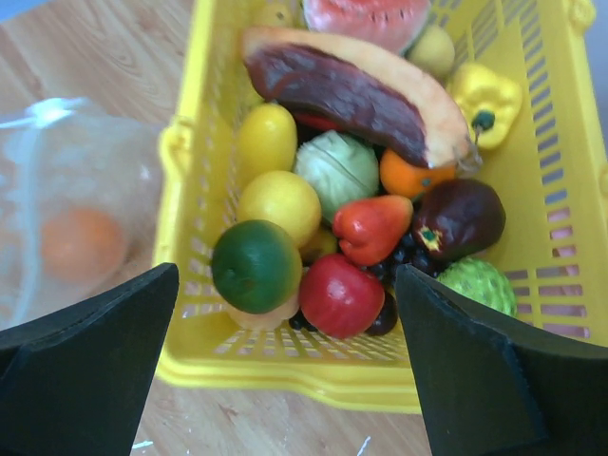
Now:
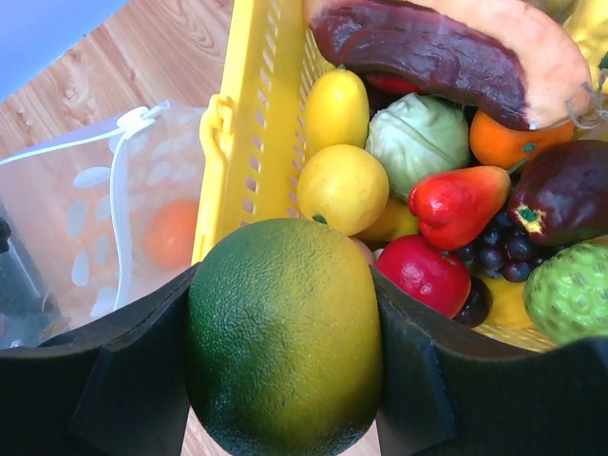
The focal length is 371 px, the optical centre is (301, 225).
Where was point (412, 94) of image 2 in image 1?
[333, 131]
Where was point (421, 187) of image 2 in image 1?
[346, 211]
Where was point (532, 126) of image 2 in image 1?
[430, 165]
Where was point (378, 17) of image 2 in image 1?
[307, 64]
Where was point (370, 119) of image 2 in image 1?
[297, 150]
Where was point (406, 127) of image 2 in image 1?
[330, 159]
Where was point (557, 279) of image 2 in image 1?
[451, 287]
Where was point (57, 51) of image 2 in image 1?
out of view
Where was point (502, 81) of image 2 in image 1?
[407, 127]
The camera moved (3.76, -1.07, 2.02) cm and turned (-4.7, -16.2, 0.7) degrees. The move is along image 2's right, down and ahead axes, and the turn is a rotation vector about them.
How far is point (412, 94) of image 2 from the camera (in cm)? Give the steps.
Match in image 1: (333, 131)
Lens distortion: small
Corrected for the turn = (333, 131) rotated by (4.7, 16.2, -0.7) degrees = (445, 89)
Shift in x = 445 − 412 = 33 px
Pixels from centre = 445 − 301 = 144 px
Depth = (focal length × move right − pixels from centre × move ahead) ÷ shift = (371 × 3.76 − 144 × 2.02) ÷ 33 = (1394.96 − 290.88) ÷ 33 = 1104.08 ÷ 33 = 33.5 cm
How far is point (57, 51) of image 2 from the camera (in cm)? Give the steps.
Match in image 1: out of view, so can't triangulate
Estimated depth ≈ 56.7 cm
